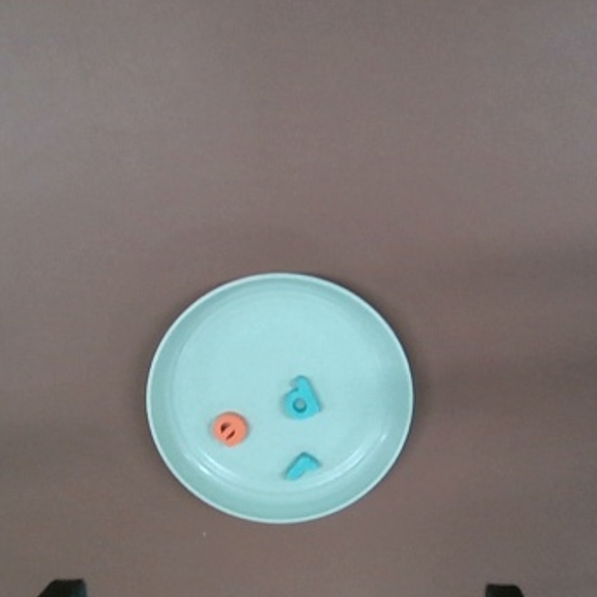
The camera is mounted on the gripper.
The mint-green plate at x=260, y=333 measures 0.197 m across.
